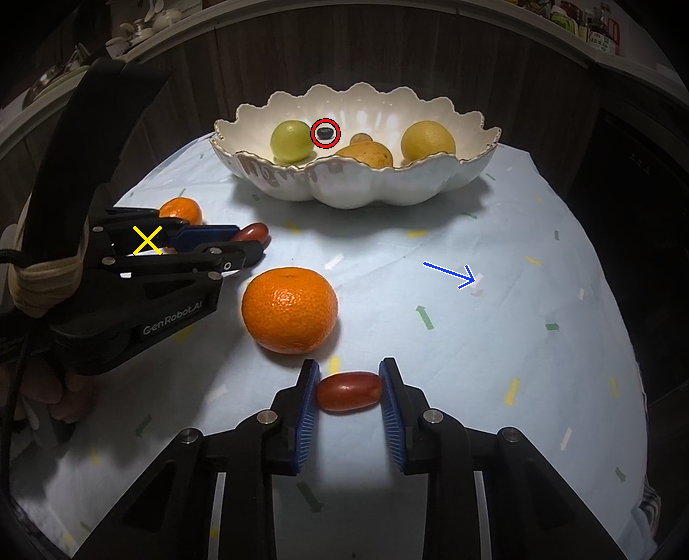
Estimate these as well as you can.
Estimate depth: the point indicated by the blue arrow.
16.2 centimeters
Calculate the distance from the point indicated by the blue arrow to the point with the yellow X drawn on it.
21.1 centimeters
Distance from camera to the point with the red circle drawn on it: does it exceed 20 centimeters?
yes
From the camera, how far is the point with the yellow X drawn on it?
12.5 centimeters
